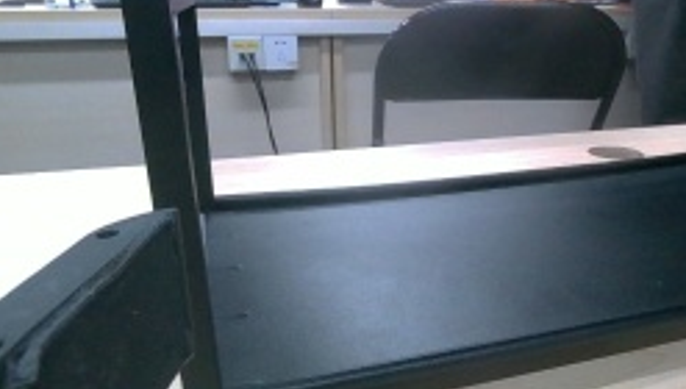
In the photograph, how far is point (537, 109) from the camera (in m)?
1.782

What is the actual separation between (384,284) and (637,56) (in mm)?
1544

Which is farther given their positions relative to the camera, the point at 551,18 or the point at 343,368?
the point at 551,18

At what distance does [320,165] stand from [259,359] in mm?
330

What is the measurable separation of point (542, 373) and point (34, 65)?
148.0 centimetres

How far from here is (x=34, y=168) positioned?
1.520m

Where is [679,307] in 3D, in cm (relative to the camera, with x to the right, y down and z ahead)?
(15.6, 5.2, 26.5)

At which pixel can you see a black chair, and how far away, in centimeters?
[501, 51], 105.2 centimeters

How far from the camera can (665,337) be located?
0.874 feet

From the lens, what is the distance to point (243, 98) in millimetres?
1578

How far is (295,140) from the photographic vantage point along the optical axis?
164.4 cm

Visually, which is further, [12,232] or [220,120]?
[220,120]

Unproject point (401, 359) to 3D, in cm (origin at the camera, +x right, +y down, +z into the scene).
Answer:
(2.3, 6.5, 23.5)

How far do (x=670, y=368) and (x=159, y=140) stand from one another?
0.223 metres

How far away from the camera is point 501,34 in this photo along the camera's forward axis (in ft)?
3.380

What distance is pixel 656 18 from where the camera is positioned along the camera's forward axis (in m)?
1.476

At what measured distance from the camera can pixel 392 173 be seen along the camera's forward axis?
51.8 centimetres

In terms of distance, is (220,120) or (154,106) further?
(220,120)
